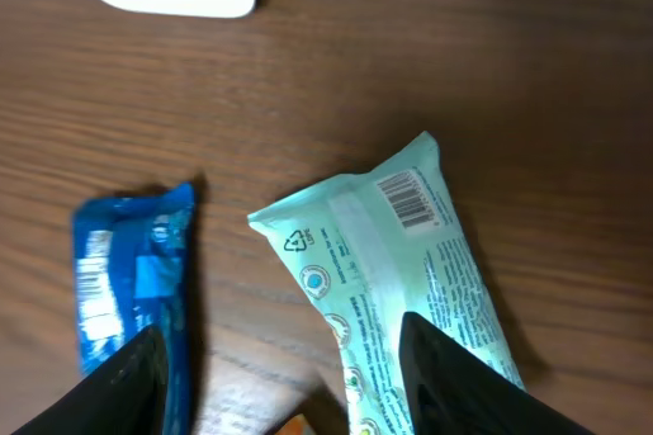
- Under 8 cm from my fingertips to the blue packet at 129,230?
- Nope
